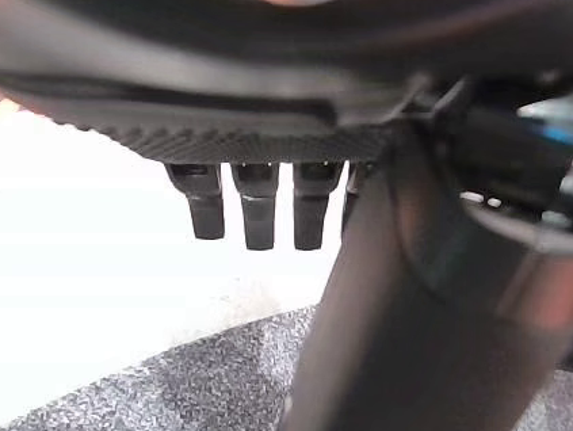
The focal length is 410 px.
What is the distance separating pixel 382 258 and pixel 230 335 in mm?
450

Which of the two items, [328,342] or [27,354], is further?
[27,354]

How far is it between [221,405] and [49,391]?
18.9 centimetres

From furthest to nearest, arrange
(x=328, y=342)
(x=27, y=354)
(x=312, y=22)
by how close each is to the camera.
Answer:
1. (x=27, y=354)
2. (x=328, y=342)
3. (x=312, y=22)

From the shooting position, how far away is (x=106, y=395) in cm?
43.5

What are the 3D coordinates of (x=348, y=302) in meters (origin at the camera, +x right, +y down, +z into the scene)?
(0.011, 0.015, 0.069)

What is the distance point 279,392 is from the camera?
0.460 m

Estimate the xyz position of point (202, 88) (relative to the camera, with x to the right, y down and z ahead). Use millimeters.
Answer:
(-12, -17, 59)

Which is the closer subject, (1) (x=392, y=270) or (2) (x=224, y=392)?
(1) (x=392, y=270)

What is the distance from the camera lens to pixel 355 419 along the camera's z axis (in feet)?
0.226

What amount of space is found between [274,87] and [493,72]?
0.029 m

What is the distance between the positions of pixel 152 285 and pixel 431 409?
47.6 cm

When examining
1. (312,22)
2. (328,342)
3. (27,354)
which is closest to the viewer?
(312,22)

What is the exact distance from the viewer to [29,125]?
58.6 centimetres

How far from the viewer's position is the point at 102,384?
439mm

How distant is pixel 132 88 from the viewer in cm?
6.0

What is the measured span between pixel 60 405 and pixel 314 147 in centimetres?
48.4

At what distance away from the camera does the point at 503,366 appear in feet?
0.191

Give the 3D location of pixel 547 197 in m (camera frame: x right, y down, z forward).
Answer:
(0.037, -0.002, 0.057)

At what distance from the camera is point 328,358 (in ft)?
0.238

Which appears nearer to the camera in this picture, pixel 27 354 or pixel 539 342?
pixel 539 342

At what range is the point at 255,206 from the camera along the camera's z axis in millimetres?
163
